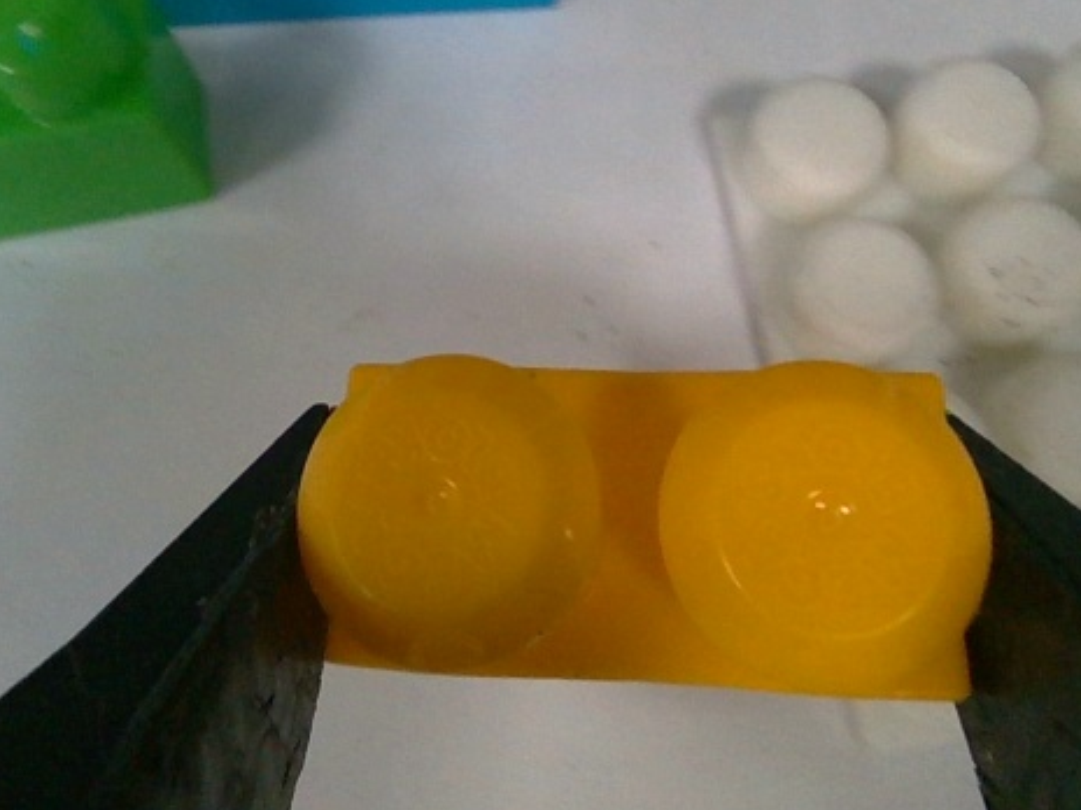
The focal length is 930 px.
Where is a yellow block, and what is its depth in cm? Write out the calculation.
Location: (776, 527)
Opposite edges: (299, 499), (987, 538)
Size in the image = √((987 − 299)² + (538 − 499)²) = 689 px
True size ≈ 5.6 cm
Depth = focal length × true size ÷ size in the image = 930 × 5.6 ÷ 689 = 7.6 cm
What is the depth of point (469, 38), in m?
0.221
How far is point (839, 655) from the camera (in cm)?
7.1
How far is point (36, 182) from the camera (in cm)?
18.0
